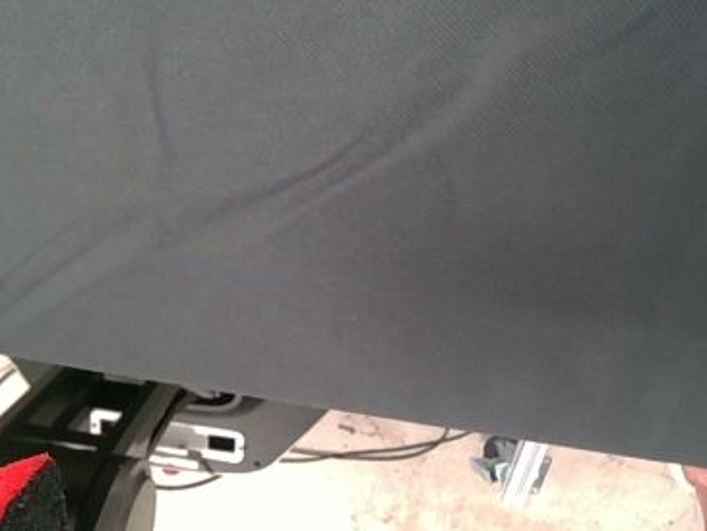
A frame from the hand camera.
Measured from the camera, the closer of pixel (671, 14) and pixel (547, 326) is pixel (671, 14).
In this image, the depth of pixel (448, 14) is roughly 0.187 m.
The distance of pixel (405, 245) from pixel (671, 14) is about 0.091 m.
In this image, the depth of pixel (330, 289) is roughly 0.229 m.
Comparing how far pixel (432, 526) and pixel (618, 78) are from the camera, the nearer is pixel (618, 78).
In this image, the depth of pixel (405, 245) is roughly 0.221 m.
